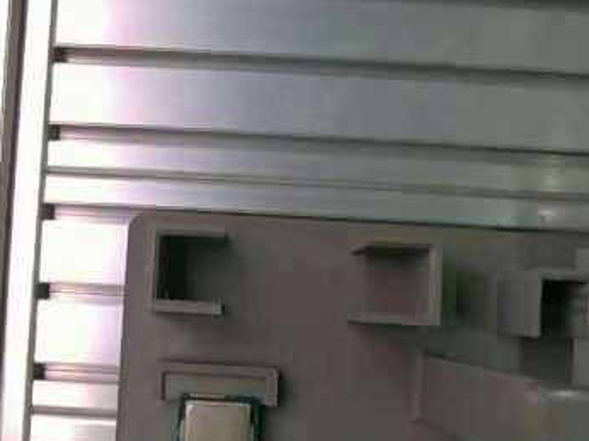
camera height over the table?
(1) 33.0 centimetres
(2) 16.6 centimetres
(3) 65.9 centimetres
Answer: 1
